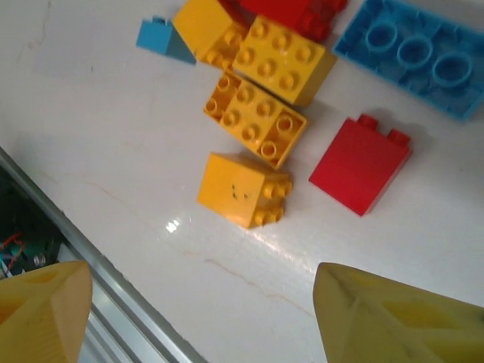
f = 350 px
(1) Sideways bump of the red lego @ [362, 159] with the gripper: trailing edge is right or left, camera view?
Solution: left
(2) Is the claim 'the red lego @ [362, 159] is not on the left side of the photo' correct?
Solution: yes
